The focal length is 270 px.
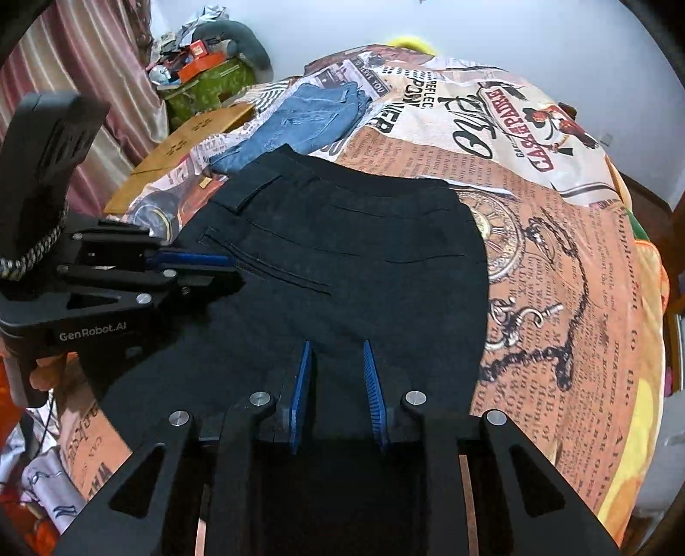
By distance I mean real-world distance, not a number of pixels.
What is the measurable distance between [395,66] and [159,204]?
60.4 cm

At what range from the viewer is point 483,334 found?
129 mm

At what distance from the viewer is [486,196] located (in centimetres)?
24.5

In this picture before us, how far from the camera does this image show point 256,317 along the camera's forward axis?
0.146 meters

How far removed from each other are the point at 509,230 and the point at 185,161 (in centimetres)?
51.8

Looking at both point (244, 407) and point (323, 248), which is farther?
point (323, 248)

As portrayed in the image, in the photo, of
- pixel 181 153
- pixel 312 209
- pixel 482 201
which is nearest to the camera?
pixel 312 209

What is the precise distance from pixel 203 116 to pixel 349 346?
3.350 ft

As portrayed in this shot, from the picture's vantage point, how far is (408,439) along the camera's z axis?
0.203 ft

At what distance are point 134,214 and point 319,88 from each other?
1.532 ft

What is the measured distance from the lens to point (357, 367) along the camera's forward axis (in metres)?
0.121

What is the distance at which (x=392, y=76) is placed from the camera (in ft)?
1.556

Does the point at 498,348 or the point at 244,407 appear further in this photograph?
the point at 498,348

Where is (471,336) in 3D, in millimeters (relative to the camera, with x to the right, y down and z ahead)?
(69, 31, 128)

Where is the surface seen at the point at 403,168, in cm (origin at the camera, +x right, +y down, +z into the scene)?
(7.2, -12.8, 29.0)

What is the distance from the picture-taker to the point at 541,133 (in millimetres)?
303

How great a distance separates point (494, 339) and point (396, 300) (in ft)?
0.238

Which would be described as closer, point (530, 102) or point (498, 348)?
point (498, 348)

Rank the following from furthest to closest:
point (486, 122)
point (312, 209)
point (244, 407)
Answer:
point (486, 122) → point (312, 209) → point (244, 407)

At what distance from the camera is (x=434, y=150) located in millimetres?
299

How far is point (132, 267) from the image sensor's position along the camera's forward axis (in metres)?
0.130

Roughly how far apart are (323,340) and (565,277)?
22.5 cm

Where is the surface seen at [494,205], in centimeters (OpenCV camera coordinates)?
(15.6, -7.5, 23.4)
